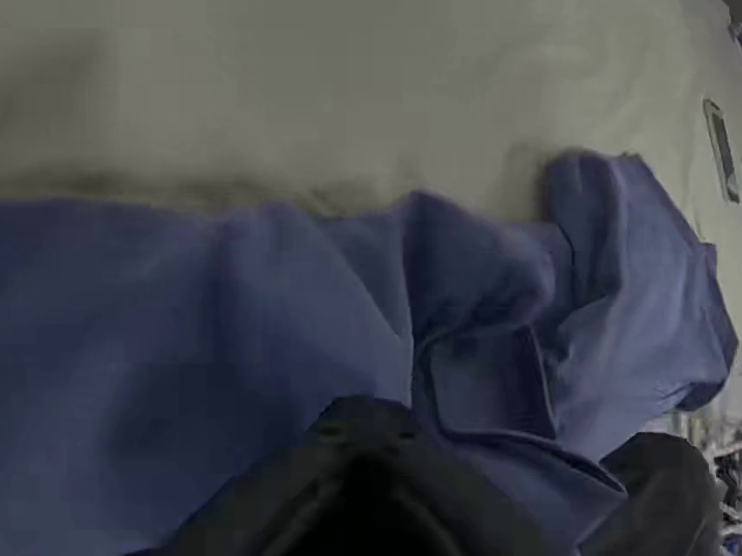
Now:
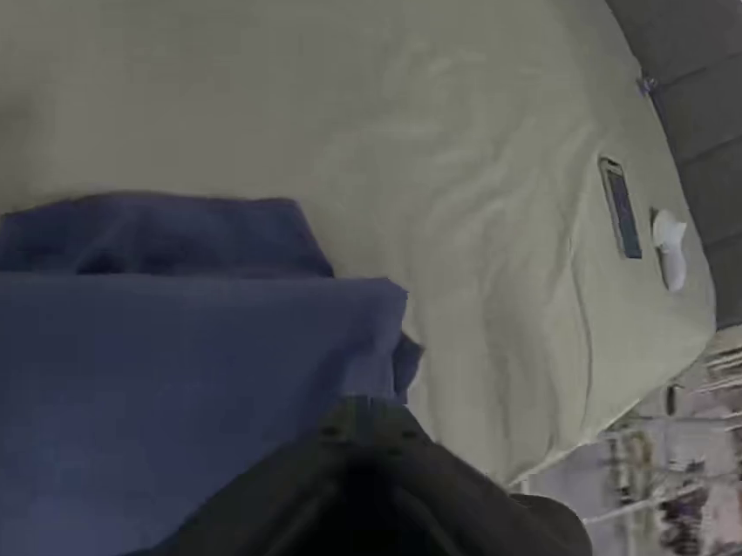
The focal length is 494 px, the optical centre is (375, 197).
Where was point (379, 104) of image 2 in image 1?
[540, 23]
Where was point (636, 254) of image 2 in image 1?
[735, 198]
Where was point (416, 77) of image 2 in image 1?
[563, 1]
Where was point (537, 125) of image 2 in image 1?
[656, 60]
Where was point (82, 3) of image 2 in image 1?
out of view
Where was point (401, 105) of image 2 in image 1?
[556, 26]
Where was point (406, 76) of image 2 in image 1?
out of view
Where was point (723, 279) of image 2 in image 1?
out of view
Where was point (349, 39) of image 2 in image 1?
out of view
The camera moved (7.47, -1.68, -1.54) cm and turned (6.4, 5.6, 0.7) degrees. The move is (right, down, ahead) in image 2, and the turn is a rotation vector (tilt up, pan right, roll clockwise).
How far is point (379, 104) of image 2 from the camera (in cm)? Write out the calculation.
Same point in image 1: (540, 23)
Lens distortion: too large to triangulate
Depth ≈ 34.1 cm
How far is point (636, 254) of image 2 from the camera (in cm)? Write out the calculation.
Same point in image 1: (735, 198)
Lens distortion: too large to triangulate
Depth ≈ 62.5 cm
